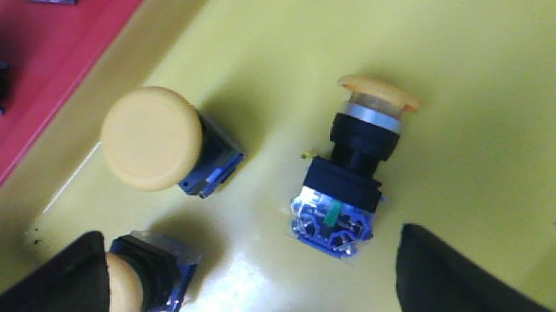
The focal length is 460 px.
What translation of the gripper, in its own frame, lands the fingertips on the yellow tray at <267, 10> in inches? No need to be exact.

0 inches to the right, then 2 inches up, then 6 inches forward

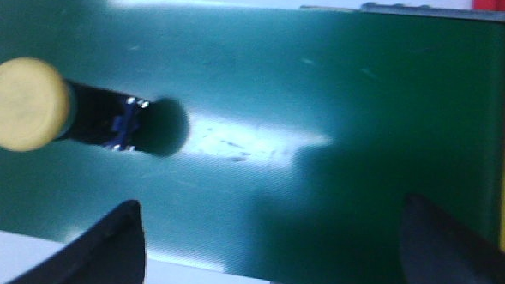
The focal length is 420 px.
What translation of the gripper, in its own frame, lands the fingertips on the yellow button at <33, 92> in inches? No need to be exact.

4 inches to the left, then 1 inch up, then 2 inches forward

